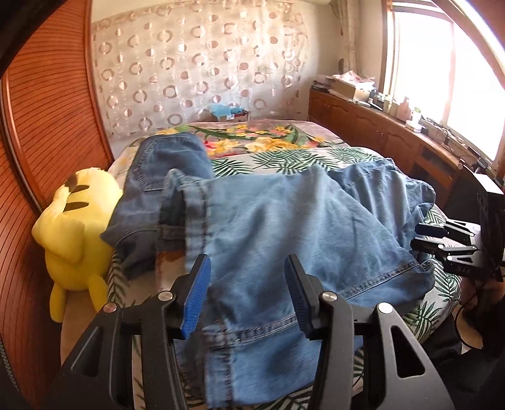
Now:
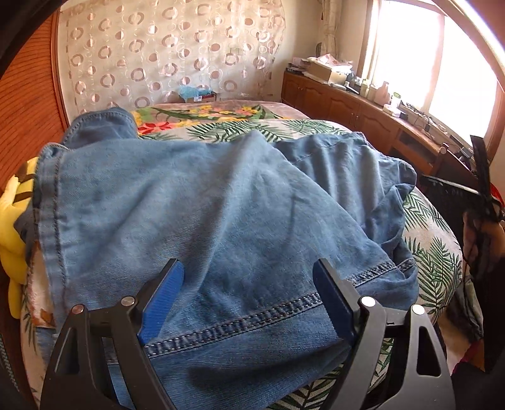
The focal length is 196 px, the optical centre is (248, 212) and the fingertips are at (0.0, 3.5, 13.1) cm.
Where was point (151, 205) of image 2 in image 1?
[269, 224]
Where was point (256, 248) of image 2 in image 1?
[337, 253]
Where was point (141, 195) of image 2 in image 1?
[257, 217]
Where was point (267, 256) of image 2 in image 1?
[345, 257]
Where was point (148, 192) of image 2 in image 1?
[262, 215]
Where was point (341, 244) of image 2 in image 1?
[384, 250]
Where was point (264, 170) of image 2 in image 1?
[330, 198]
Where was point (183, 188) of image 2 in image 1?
[284, 212]
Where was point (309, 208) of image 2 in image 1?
[364, 226]
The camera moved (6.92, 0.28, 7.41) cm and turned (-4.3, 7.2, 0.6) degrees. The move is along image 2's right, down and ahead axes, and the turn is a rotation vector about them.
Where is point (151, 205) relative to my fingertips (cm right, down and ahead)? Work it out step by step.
Match in image 1: (269, 224)
Lens distortion: too large to triangulate
Depth ~ 13.8 cm
Right of the camera ~ -7.5 cm
Down from the camera ~ -0.5 cm
From the fingertips = (right, down, depth) - fingertips = (-7.5, -0.5, 13.8) - (0.0, 3.5, 13.1) = (-7.5, -4.0, 0.7) cm
Between the fingers? no
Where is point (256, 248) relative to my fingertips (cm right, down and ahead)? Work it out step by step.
Match in image 1: (337, 253)
Lens distortion: too large to triangulate
Depth ~ 14.2 cm
Right of the camera = (x - centre x) * depth / focal length = (256 - 248) * 14.2 / 196 = 0.6 cm
Down from the camera = (y - centre y) * depth / focal length = (248 - 212) * 14.2 / 196 = 2.6 cm
From the fingertips = (right, down, depth) - fingertips = (0.6, 2.6, 14.2) - (0.0, 3.5, 13.1) = (0.6, -0.9, 1.1) cm
Between the fingers? maybe
